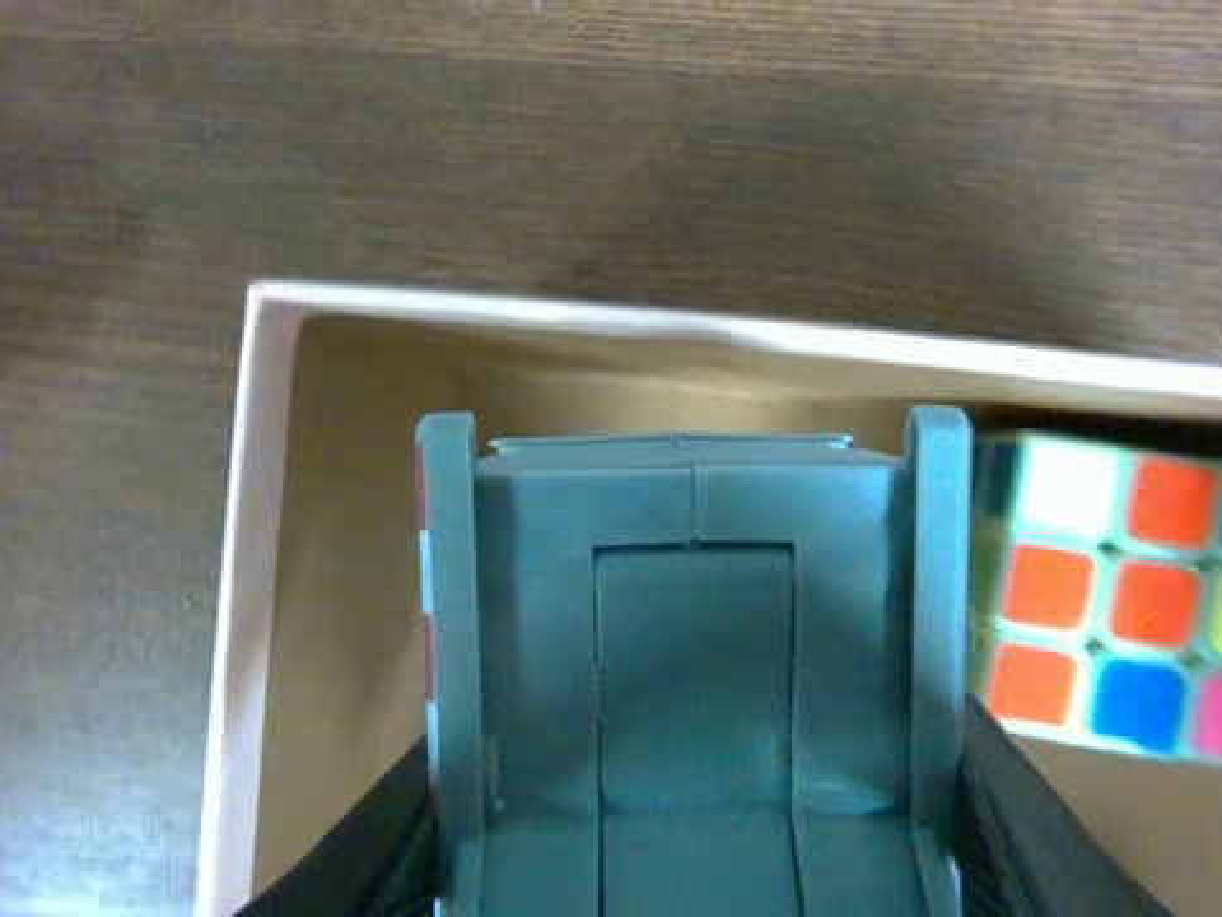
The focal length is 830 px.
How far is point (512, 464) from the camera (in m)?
0.080
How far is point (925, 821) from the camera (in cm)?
7.9
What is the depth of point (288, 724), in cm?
13.7
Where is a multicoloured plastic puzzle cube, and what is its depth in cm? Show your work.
Location: (1146, 625)
Edges: (1113, 747), (1155, 455)
Apparent span = sqrt((1155 - 1113)**2 + (747 - 455)**2) = 295 px
Real span ~ 5.5 cm
Depth = focal length * real span / apparent span = 830 * 5.5 / 295 = 15.5 cm
